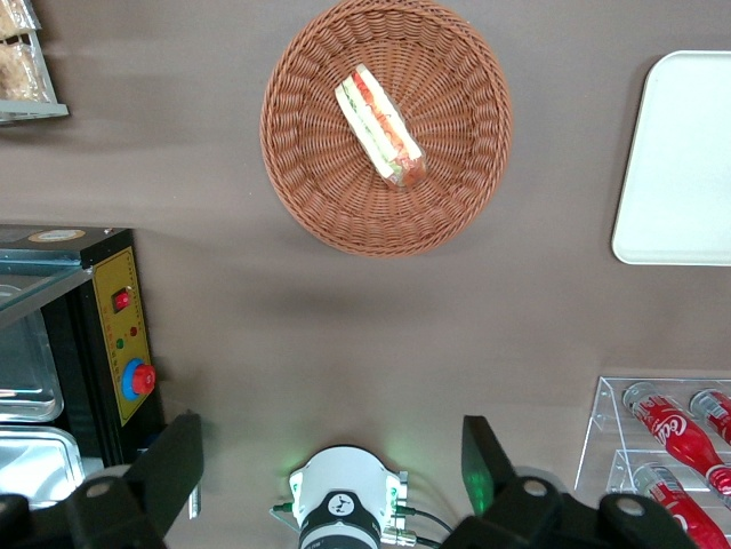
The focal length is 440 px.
depth reading for the spot at pixel column 41, row 372: 55.2cm
d(the spot at pixel column 231, row 442, the spot at pixel column 652, row 407): 66.2cm
the spot at pixel column 231, row 442 depth beyond the spot at pixel column 523, row 111: 18.5cm
depth to the spot at pixel column 652, row 407: 65.0cm
depth separation the spot at pixel column 244, row 204 to the spot at pixel column 419, row 490: 16.7cm
depth to the spot at pixel column 571, row 97: 55.0cm
